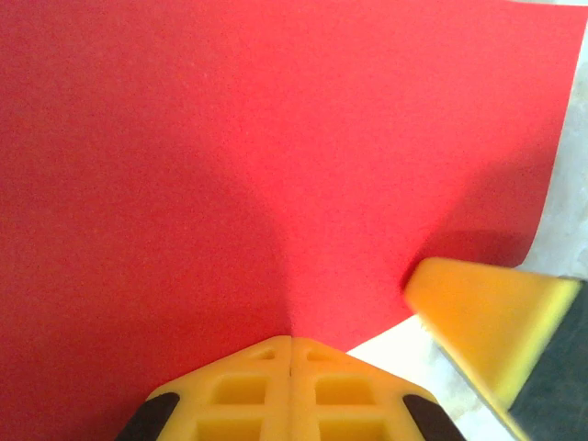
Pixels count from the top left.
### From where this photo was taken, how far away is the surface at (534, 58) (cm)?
Roughly 12.3 cm.

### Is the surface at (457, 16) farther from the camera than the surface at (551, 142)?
No

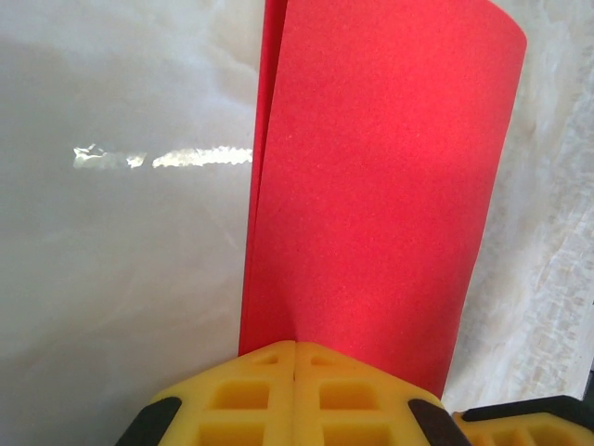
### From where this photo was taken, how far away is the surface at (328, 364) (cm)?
Roughly 7.8 cm.

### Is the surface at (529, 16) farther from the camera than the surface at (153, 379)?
Yes

